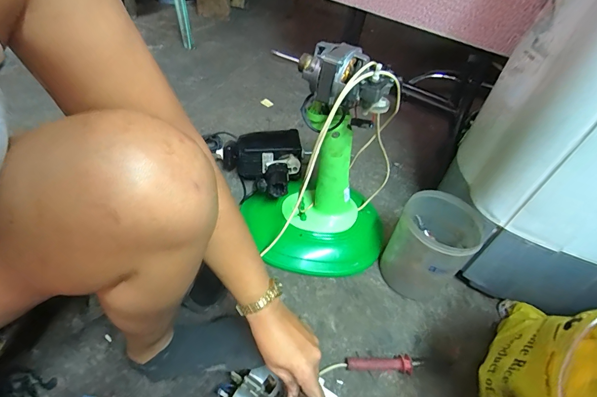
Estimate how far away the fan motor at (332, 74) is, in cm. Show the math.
Edge pixels: (275, 55), (386, 78)
True size ≈ 17.8 cm
Size in pixels = sqrt((386 - 275)^2 + (78 - 55)^2) = 113 px
Focal length ≈ 340 px
Depth = focal length * true size / size in pixels = 340 * 17.8 / 113 = 53.6 cm
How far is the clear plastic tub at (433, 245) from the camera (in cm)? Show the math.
Edge pixels: (456, 197), (406, 298)
True size ≈ 22.2 cm
Size in pixels = sqrt((456 - 406)^2 + (298 - 197)^2) = 113 px
Depth = focal length * true size / size in pixels = 340 * 22.2 / 113 = 66.8 cm
